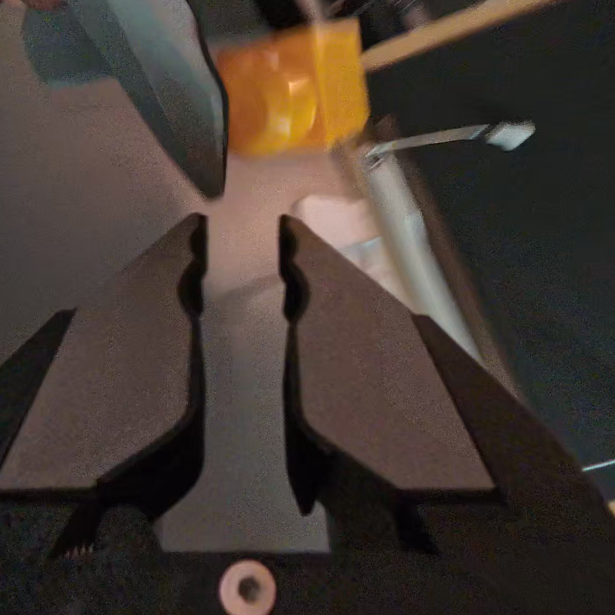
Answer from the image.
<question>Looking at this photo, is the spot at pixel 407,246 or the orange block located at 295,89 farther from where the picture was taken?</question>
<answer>the spot at pixel 407,246</answer>
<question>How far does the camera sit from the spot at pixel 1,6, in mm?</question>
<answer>about 201 mm</answer>
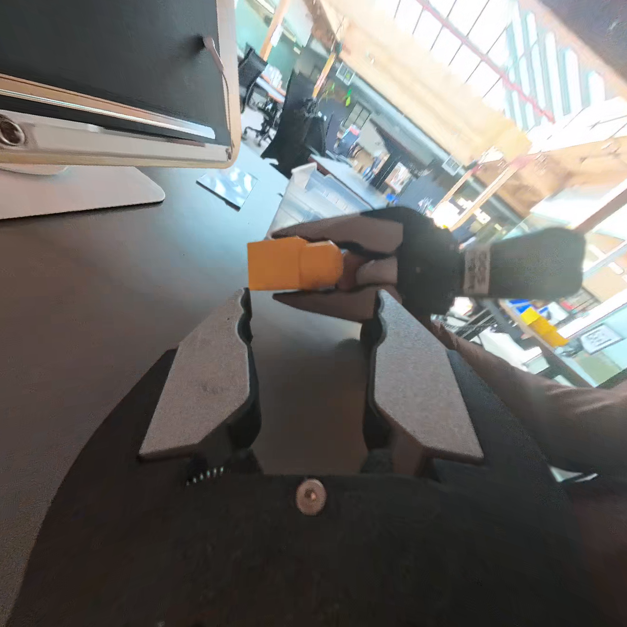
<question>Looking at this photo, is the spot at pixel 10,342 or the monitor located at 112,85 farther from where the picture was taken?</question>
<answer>the monitor located at 112,85</answer>
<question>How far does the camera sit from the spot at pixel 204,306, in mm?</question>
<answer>about 239 mm</answer>
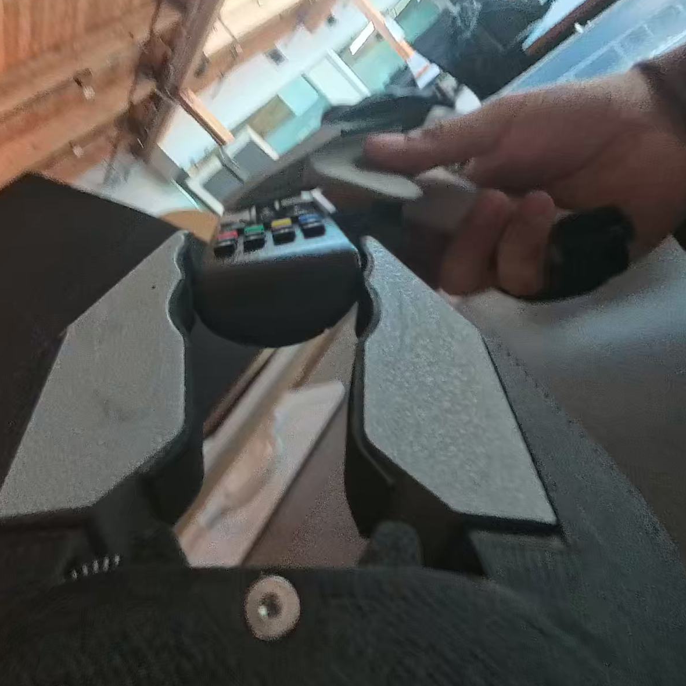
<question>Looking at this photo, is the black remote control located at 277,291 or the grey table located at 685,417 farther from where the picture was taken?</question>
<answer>the grey table</answer>
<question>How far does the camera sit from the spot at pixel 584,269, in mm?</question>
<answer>about 204 mm</answer>
